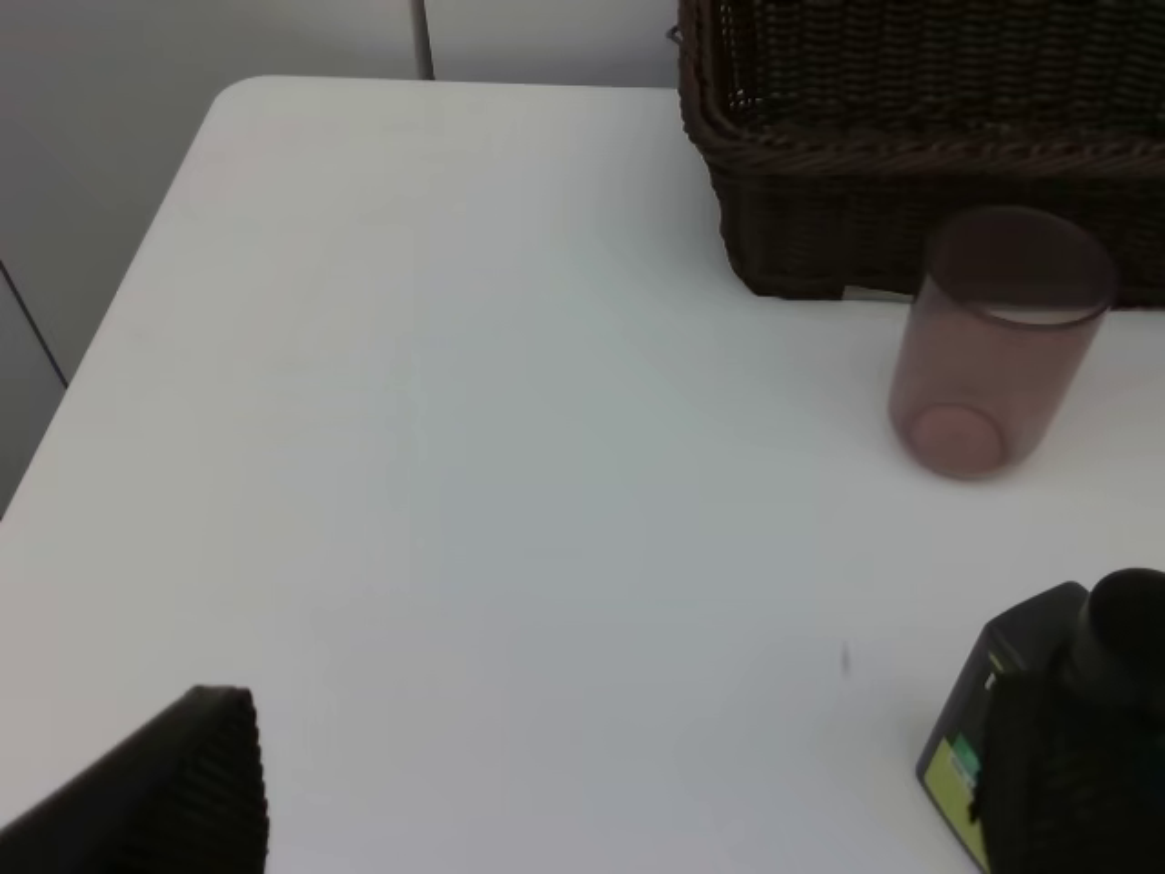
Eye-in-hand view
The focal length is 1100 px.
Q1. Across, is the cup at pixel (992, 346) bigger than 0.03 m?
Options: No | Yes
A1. Yes

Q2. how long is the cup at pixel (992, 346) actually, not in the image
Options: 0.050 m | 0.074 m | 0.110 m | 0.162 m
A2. 0.110 m

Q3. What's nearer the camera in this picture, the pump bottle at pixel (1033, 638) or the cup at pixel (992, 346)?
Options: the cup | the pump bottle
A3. the pump bottle

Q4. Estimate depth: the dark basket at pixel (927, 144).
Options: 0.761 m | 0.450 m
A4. 0.450 m

